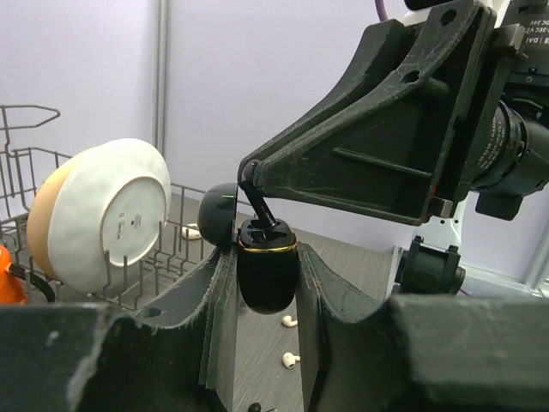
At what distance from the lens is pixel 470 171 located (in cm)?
15.9

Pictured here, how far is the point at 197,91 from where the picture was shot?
3.026 ft

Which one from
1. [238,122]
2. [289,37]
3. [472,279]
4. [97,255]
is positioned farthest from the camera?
[238,122]

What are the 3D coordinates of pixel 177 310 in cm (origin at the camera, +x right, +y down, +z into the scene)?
(-2.2, 2.3, 7.5)

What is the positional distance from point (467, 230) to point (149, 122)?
0.882 meters

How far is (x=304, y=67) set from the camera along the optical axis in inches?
31.34

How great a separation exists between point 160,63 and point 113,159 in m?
0.630

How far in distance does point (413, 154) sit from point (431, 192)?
19 mm

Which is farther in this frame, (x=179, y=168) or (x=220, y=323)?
(x=179, y=168)

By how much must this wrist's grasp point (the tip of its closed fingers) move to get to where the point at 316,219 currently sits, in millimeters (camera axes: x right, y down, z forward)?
(111, 12, 728)

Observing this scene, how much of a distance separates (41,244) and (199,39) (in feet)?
2.317

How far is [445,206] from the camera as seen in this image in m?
0.158

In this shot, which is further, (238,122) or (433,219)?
(238,122)

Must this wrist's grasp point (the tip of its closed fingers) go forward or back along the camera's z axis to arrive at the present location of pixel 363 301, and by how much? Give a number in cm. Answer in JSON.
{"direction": "back", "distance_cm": 6.9}

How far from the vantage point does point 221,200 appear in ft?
0.406

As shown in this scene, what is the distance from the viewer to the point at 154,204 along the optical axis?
1.580 feet

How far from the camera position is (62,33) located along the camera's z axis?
2.228ft

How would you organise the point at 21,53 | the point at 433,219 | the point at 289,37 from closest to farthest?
the point at 433,219, the point at 21,53, the point at 289,37

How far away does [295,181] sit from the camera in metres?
0.137

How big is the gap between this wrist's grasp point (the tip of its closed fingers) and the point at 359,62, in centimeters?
11.1

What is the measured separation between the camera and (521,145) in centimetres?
18.9

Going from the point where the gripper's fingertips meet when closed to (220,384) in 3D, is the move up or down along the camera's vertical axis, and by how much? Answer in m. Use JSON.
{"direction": "down", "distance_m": 0.026}

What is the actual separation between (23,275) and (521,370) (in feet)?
1.442

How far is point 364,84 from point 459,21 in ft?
0.153

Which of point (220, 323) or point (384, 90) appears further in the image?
point (384, 90)

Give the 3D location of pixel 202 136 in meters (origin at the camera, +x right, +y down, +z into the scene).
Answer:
(-0.204, -0.203, 0.951)

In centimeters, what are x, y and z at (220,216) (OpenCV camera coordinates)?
(-2.0, 0.3, 12.3)
